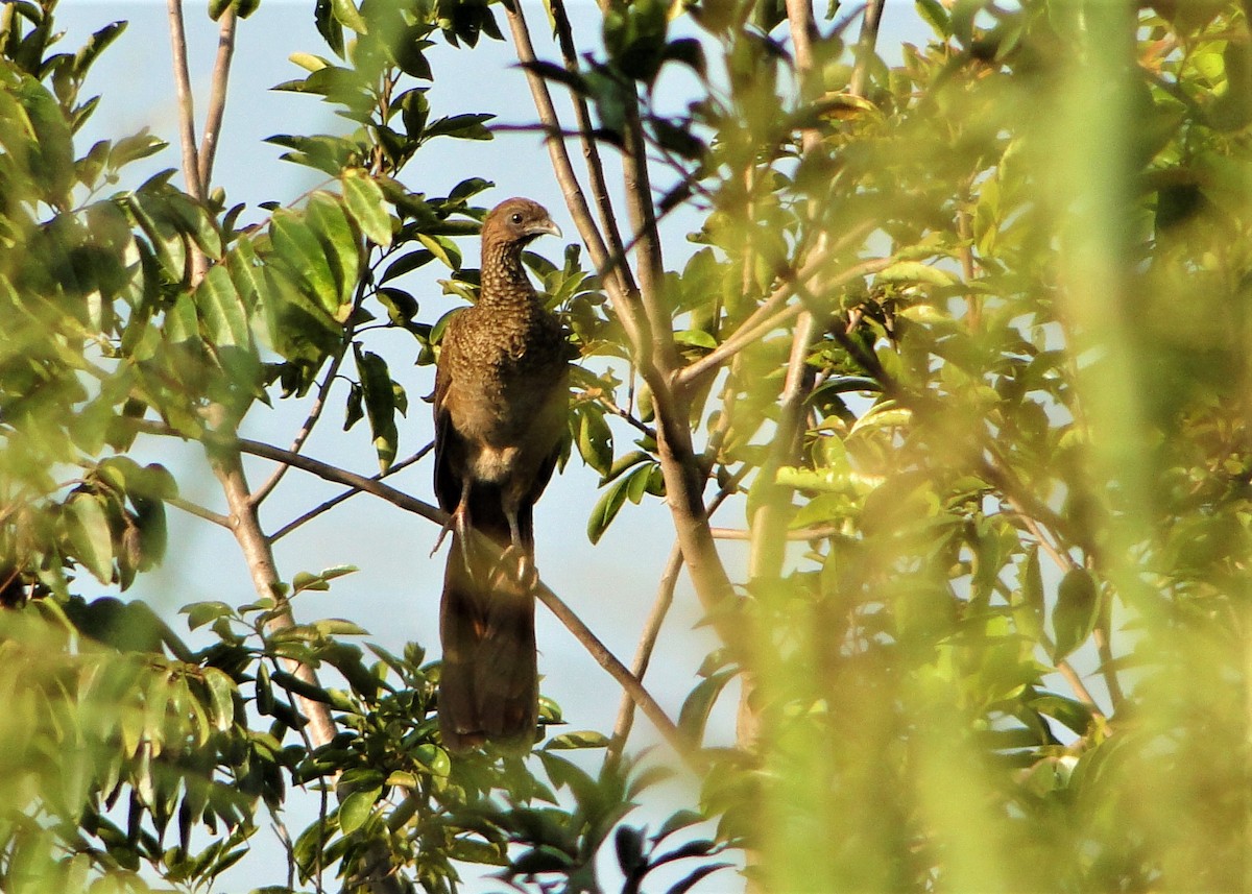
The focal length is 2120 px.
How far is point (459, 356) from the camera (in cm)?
248.3
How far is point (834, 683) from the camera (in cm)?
100.4
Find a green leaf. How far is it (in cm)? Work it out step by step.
Position in the image: (378, 405)
Opposite edges: (368, 351), (389, 467)
Span in pixels = sqrt((389 - 368)^2 + (467 - 351)^2) = 118 px
Physical span ≈ 11.4 cm
Distance = focal length * physical span / span in pixels = 2120 * 11.4 / 118 = 204.8 cm
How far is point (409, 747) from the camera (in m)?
1.890
